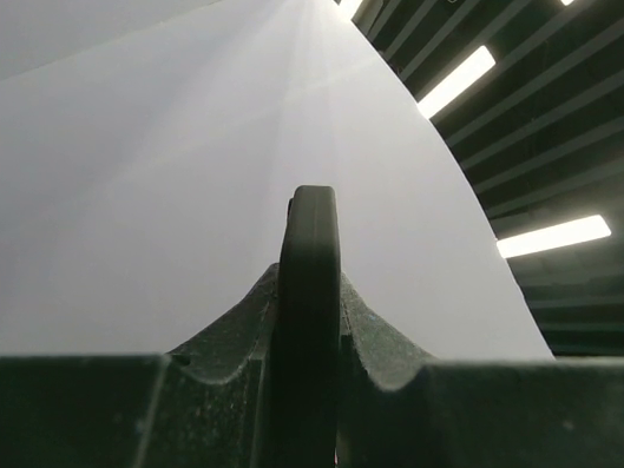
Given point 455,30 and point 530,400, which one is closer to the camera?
point 530,400

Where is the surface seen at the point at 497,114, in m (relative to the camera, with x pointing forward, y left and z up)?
(2.343, -0.950, 0.611)

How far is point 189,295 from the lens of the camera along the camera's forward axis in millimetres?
725

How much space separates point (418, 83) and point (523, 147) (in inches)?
28.10

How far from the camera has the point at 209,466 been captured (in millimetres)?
54

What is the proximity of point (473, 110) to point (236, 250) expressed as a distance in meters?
2.107

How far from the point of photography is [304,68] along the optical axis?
2.785ft

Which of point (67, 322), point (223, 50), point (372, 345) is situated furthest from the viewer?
point (223, 50)

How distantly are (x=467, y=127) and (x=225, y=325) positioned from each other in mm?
2708

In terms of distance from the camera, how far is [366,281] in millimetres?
793

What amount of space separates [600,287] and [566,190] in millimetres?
623

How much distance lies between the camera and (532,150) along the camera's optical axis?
2.335m

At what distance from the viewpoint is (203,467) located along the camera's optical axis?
51mm

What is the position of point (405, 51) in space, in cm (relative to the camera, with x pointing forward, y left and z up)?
(256.8, -52.5, 103.0)

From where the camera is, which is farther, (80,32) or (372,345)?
(80,32)

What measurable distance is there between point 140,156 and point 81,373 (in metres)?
0.781

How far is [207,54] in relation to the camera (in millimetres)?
817

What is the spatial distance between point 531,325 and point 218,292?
589mm

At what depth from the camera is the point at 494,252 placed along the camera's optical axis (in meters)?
0.871

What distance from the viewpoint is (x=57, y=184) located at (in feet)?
2.364

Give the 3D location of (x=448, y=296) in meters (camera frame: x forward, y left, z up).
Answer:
(0.830, -0.246, -0.112)

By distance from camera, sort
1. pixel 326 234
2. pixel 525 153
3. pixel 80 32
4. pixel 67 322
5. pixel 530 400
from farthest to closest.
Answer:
pixel 525 153 → pixel 80 32 → pixel 67 322 → pixel 326 234 → pixel 530 400

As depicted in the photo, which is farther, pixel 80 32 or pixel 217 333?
pixel 80 32
